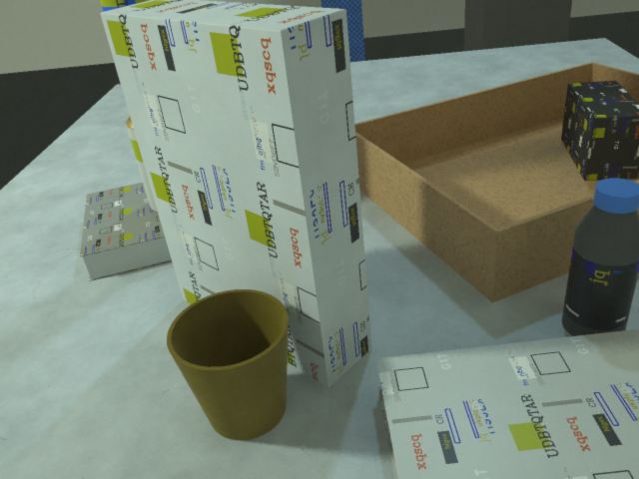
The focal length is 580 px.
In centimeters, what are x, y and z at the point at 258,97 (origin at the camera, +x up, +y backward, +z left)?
(8.6, -34.9, 3.7)

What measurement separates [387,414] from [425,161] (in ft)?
1.514

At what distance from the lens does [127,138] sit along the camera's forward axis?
0.986m

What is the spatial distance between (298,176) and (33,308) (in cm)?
37.7

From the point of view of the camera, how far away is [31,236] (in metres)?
0.721

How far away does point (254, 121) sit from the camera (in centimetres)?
36.2

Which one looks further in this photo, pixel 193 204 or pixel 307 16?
pixel 193 204

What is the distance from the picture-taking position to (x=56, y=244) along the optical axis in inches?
27.35

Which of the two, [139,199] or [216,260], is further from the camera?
[139,199]

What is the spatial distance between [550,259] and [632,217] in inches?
4.66

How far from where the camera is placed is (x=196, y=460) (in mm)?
408

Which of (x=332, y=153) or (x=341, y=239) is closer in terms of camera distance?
(x=332, y=153)

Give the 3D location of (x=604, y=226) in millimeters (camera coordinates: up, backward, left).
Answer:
(10, -417, -206)

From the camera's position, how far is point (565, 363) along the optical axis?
1.340ft

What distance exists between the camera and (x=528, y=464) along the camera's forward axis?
344 mm

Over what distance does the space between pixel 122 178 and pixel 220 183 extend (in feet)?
1.558

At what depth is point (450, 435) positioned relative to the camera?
1.205 ft

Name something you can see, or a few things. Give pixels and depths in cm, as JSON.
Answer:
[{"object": "box", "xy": [601, 130], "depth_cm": 65.1}, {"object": "bottle", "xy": [604, 261], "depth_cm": 42.3}, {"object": "cup", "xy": [230, 340], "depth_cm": 44.9}]
